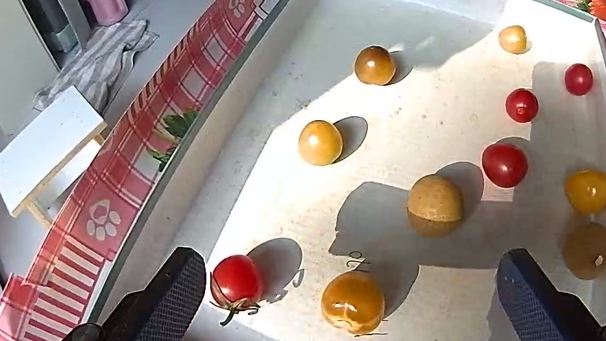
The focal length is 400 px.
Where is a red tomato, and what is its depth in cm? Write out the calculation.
Pixel: (504, 164)
Edges: (505, 142), (505, 188)
Span in pixels = 188 - 142 = 46 px
Physical span ≈ 2.2 cm
Distance from the camera = focal length · physical span / span in pixels = 400 · 2.2 / 46 = 19.1 cm
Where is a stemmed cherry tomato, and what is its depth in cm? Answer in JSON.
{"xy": [237, 279], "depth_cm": 14.4}
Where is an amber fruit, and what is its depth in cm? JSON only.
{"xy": [351, 303], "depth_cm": 13.8}
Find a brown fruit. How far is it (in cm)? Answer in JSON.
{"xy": [587, 250], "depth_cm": 15.6}
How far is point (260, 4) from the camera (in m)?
0.251
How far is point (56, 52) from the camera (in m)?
1.027
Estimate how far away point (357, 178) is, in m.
0.194
